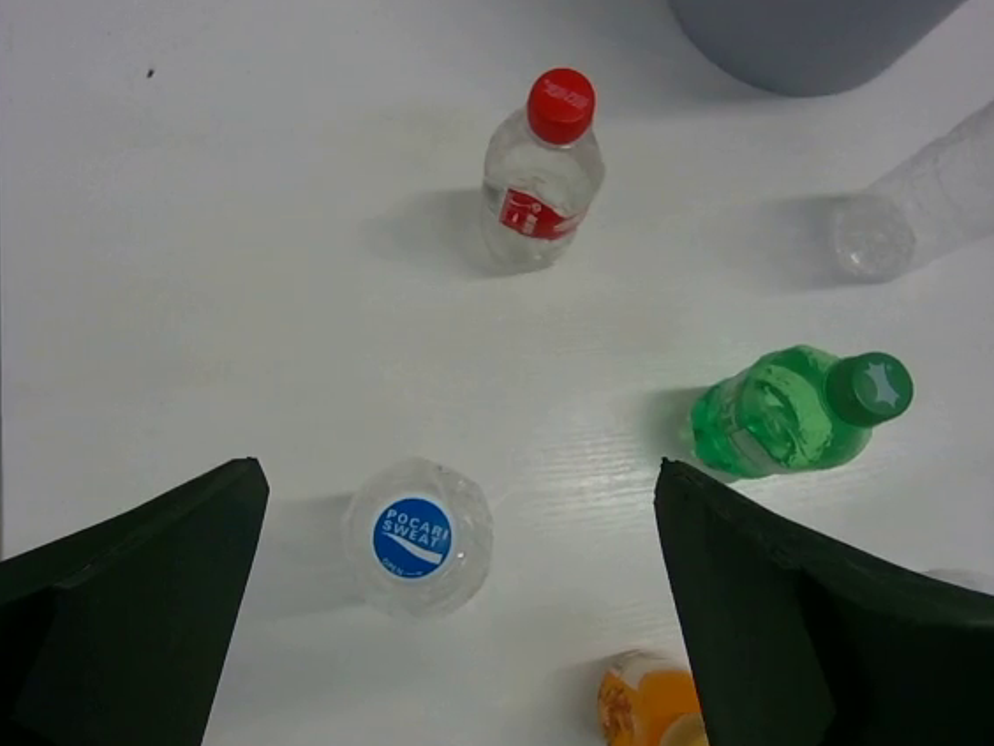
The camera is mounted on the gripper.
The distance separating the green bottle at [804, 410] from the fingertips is 23.2 cm.
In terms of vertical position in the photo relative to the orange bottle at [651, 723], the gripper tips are further up.
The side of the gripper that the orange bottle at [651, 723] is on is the right.
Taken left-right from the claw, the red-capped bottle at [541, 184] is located 3.7 cm right.
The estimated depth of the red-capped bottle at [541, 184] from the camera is 34.6 cm.
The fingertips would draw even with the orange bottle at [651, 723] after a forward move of 0.7 cm.
